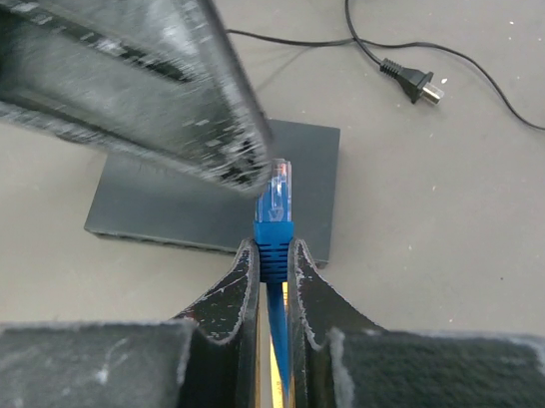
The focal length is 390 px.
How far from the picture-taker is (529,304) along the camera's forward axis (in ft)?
0.866

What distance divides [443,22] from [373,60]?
0.314 feet

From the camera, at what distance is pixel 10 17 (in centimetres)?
8.9

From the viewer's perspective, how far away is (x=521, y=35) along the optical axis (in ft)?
1.160

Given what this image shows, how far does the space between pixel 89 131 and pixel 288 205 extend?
68 mm

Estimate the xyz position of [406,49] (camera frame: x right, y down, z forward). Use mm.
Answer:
(121, -139, 344)

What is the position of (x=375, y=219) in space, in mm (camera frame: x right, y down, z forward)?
(76, 12, 284)

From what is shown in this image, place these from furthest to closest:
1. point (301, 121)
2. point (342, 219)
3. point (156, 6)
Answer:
1. point (301, 121)
2. point (342, 219)
3. point (156, 6)

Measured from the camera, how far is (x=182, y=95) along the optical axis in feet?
0.316

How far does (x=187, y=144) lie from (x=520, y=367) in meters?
0.086

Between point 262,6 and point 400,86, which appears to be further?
point 262,6

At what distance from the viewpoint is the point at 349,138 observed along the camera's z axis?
0.309m

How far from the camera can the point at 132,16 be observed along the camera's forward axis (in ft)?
0.294

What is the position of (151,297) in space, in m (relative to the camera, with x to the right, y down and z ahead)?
(-0.080, 0.062, 0.262)

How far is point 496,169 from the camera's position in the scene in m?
0.302

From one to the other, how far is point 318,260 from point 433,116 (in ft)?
0.547

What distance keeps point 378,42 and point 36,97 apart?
0.318m

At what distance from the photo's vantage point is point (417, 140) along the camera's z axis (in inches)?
12.19

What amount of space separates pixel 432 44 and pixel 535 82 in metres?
0.097

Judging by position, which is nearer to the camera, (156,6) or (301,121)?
(156,6)

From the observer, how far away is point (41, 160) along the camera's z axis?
0.971 ft

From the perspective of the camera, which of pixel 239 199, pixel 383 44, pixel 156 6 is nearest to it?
pixel 156 6

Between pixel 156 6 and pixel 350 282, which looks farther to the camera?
pixel 350 282
